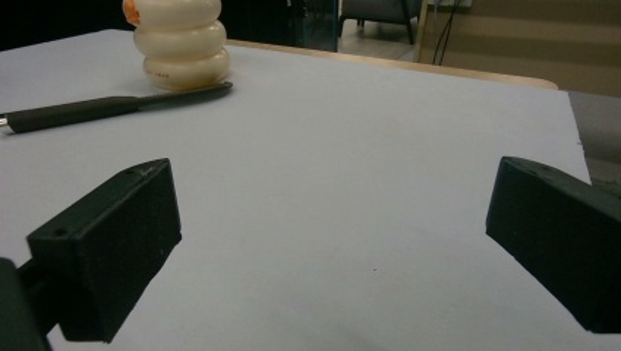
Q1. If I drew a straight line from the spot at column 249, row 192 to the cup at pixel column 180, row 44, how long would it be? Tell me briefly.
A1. Estimated: 22.0 cm.

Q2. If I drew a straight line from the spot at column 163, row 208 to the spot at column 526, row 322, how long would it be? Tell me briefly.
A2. Estimated: 15.3 cm.

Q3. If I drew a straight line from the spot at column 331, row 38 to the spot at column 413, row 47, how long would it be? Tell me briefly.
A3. Estimated: 133.3 cm.

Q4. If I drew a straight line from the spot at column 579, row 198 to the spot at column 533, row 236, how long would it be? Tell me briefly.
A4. Estimated: 1.5 cm.

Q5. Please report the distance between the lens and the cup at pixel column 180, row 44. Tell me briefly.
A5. Estimated at 33.9 cm.

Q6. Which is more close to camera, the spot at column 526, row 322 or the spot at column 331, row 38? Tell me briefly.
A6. The spot at column 526, row 322 is the nearer one.

